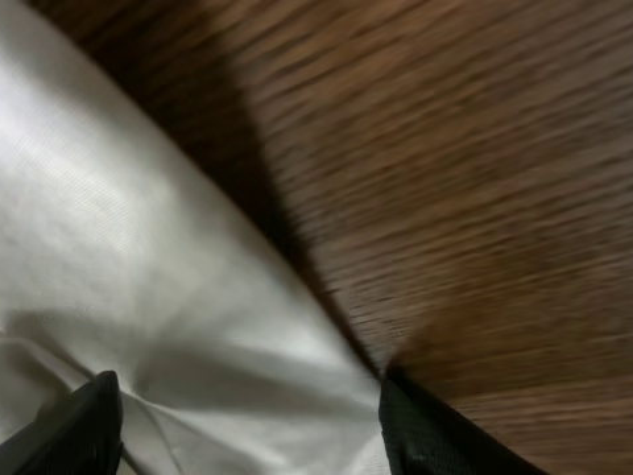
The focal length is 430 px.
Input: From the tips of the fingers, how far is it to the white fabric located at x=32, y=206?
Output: about 6.6 centimetres
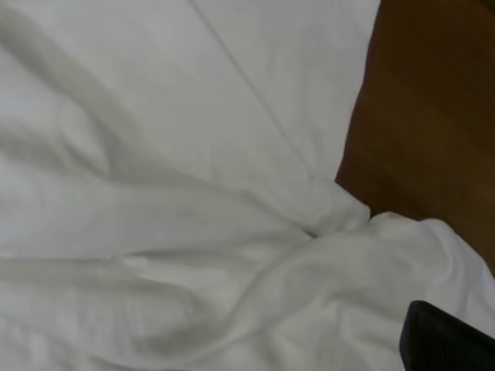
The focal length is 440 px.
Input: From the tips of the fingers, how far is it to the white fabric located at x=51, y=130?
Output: about 16.7 centimetres
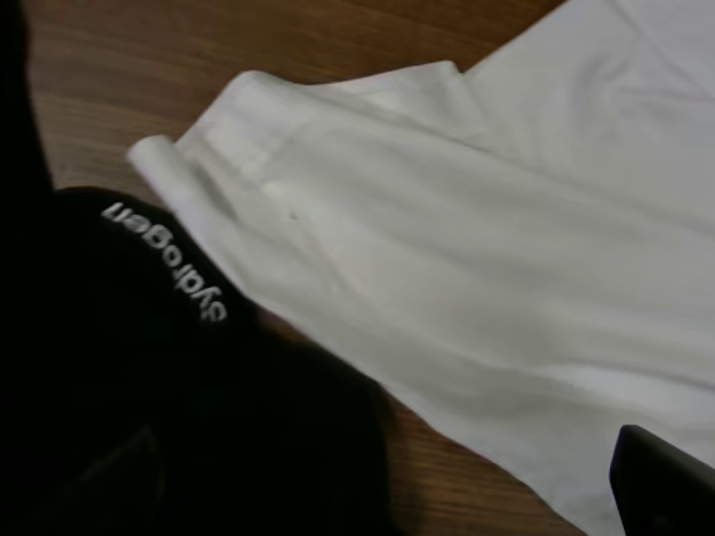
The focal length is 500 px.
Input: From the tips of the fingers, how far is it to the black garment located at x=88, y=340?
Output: about 13.3 centimetres
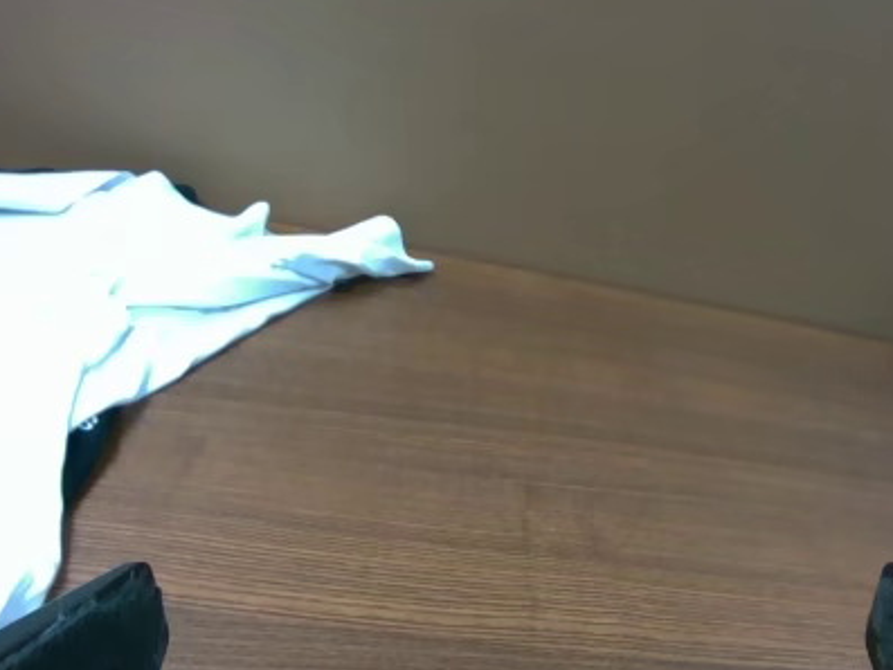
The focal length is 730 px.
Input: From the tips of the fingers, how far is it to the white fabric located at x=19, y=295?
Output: about 40.4 centimetres
